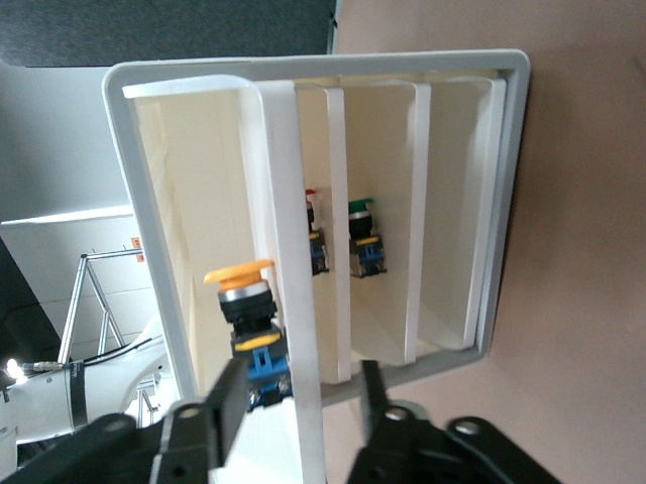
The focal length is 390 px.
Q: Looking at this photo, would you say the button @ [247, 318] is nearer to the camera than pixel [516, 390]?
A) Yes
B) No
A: A
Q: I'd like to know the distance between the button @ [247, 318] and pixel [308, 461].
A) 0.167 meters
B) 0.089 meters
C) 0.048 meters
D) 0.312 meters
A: B
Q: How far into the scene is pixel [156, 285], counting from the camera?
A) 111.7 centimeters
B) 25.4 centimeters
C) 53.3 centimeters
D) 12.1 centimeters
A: B
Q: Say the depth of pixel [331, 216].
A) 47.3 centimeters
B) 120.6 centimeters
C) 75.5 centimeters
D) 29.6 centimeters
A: D
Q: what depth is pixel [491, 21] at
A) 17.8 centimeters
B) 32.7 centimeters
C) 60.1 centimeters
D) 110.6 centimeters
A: B
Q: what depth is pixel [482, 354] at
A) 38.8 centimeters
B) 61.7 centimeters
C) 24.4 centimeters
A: A
